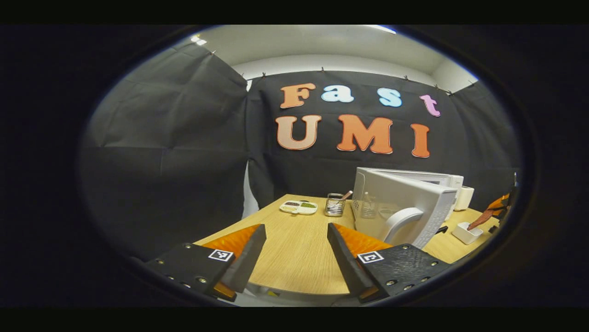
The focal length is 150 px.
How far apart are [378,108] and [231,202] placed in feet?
4.241

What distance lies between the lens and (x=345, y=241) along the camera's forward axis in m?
0.106

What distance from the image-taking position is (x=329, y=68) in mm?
984

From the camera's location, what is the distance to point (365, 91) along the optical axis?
847 mm

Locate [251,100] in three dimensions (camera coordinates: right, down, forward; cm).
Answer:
(-36.0, -66.8, 110.4)

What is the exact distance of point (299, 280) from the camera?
0.681 ft

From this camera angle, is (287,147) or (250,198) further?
(250,198)

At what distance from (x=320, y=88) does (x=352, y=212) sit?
3.178ft

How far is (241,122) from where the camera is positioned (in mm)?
1069

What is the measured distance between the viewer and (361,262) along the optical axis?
0.067m

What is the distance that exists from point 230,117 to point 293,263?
3.422ft

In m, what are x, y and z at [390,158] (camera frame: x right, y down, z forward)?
(0.623, -0.073, 0.802)

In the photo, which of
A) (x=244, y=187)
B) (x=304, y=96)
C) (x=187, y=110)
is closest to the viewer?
(x=187, y=110)

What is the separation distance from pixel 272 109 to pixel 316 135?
42.1 cm

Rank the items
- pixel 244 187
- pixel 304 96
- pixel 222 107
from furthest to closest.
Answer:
pixel 244 187 → pixel 304 96 → pixel 222 107

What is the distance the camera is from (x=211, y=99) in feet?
2.412

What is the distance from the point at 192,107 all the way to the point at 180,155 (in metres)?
0.308

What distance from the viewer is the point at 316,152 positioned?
0.943 metres

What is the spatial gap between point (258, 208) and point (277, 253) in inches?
35.56

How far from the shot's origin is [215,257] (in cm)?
6.7

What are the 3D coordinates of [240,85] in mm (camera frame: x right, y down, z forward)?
(-459, -815, 1014)

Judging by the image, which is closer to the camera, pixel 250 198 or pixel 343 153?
pixel 343 153

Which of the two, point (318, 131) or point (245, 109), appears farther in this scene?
point (245, 109)
